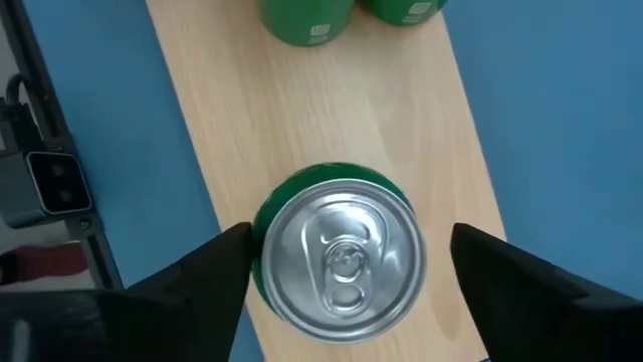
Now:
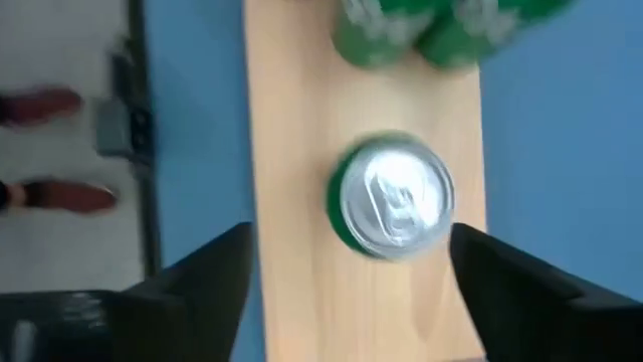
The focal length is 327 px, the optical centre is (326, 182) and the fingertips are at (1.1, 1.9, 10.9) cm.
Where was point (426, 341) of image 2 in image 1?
[456, 341]
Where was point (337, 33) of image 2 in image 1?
[266, 13]
